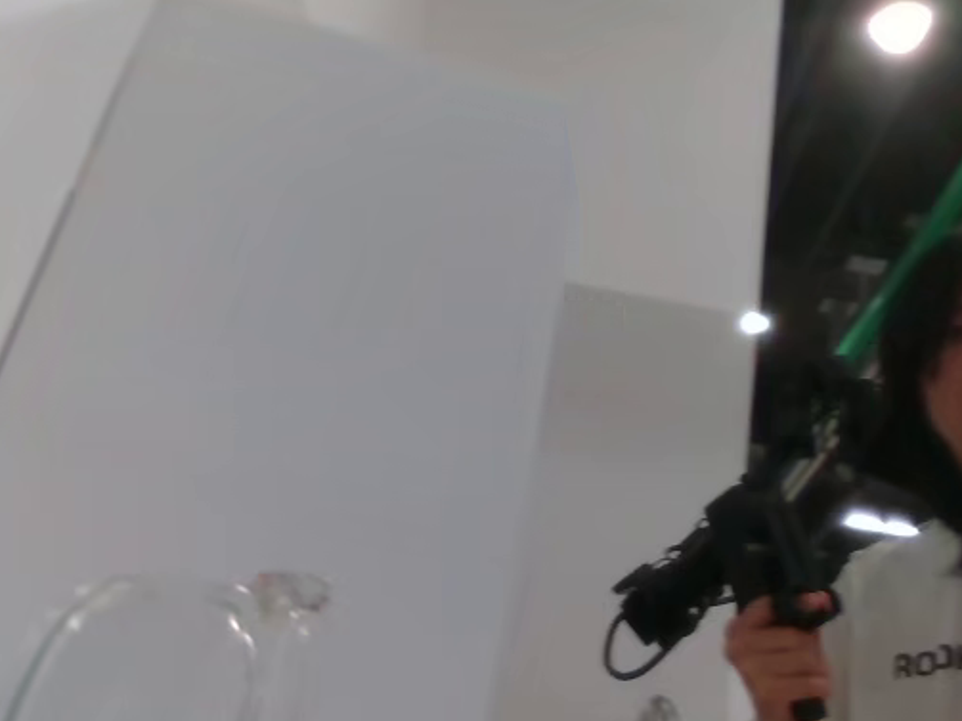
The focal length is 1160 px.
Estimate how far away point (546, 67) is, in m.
2.44
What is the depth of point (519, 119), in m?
1.08
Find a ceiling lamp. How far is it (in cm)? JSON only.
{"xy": [899, 25], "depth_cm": 397.8}
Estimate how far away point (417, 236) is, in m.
1.00
